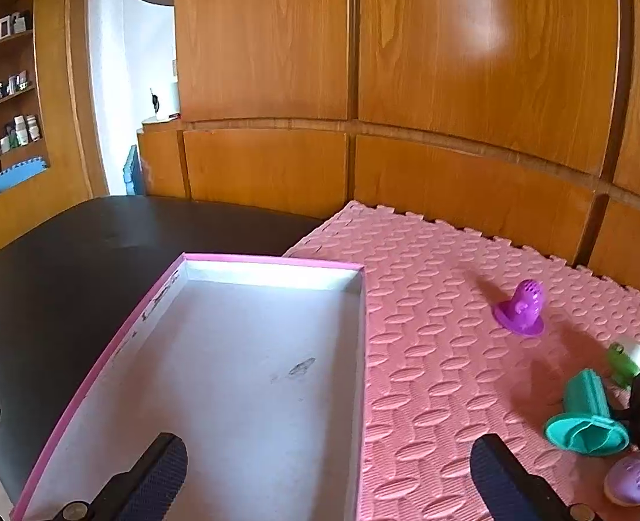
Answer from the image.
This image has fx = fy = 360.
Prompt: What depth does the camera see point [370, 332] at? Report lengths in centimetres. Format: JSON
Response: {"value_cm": 30.6}

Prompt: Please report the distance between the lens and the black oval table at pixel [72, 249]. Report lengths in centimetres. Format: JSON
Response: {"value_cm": 56.9}

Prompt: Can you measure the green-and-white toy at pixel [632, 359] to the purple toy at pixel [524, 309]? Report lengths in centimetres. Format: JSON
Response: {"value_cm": 11.9}

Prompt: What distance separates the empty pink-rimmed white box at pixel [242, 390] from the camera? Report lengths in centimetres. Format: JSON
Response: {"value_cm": 24.0}

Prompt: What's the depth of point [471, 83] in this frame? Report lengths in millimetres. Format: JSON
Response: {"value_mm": 424}

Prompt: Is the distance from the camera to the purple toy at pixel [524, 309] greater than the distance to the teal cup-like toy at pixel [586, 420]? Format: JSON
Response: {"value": true}

